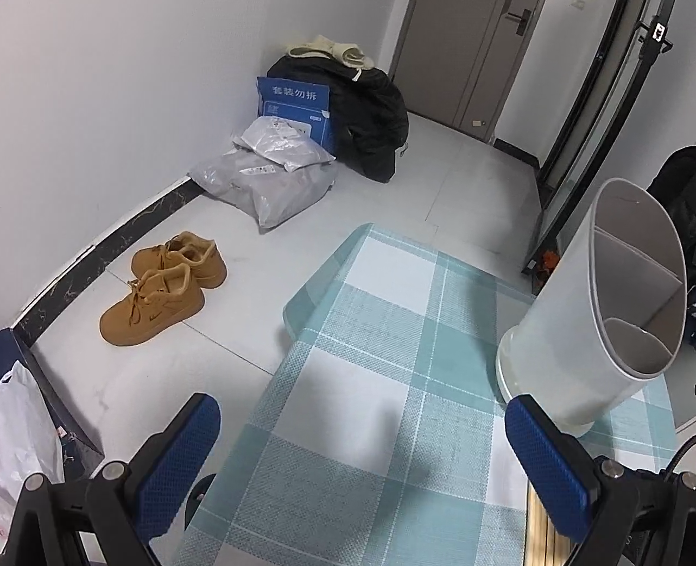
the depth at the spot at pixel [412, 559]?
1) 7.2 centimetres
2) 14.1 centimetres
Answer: 2
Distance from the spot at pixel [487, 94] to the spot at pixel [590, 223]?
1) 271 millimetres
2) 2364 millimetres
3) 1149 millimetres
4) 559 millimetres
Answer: 2
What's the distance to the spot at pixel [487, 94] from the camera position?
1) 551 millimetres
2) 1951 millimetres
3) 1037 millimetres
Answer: 2
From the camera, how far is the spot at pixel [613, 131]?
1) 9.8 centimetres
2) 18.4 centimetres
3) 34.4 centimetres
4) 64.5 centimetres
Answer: 4
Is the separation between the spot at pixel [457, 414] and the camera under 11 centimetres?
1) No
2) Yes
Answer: 1
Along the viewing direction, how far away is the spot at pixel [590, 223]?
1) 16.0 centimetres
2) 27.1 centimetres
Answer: 1
